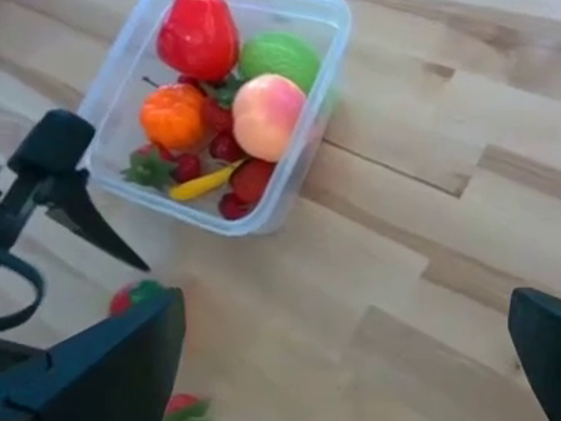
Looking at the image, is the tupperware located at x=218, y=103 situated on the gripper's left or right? Left.
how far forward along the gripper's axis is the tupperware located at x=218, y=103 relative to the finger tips Approximately 266mm.
